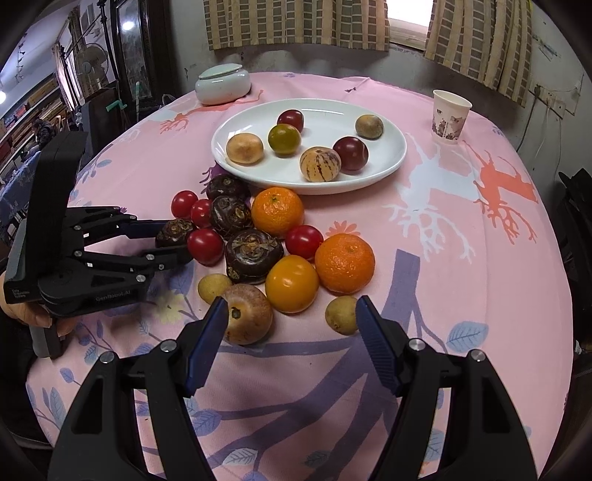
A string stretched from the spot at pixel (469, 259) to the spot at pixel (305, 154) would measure 197 mm.
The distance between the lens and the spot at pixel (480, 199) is 214 mm.
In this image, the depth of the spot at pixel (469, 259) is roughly 172 mm.
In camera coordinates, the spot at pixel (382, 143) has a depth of 286 mm.
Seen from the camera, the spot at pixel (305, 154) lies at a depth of 218 mm.
